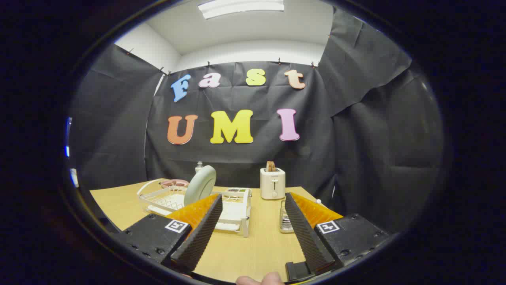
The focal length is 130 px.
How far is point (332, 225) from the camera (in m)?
0.061
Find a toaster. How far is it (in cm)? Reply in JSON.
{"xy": [271, 177], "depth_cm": 60.0}
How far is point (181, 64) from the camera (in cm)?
112.2
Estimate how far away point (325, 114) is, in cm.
102.2
